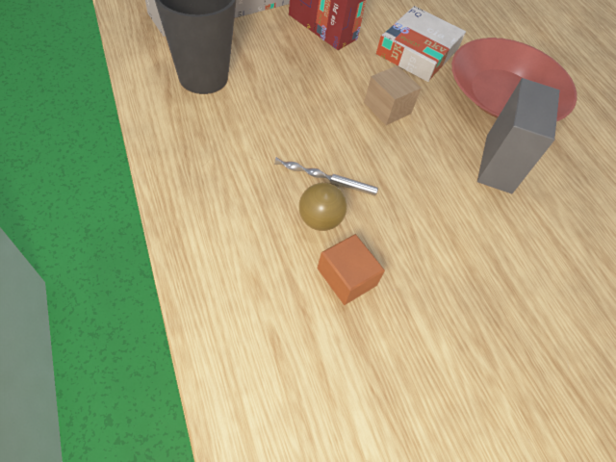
Guess how far point (58, 168) is from the lens.
About 138.7 cm

Any idea how far point (51, 49) is from the box at (519, 136)?
About 171.9 cm

Estimate the camera's range to point (525, 116).
About 42.4 cm

Distance of the ball at (322, 206) from the lens?
About 40.0 cm

The block at (392, 94) is how far from the camera?
About 48.6 cm

How much distance separates the camera from the box at (519, 136)?
About 42.3 cm

Is point (51, 49) or point (102, 13) the nearer one?
Point (102, 13)

I'd like the distance from the camera to point (125, 5).
About 57.5 cm

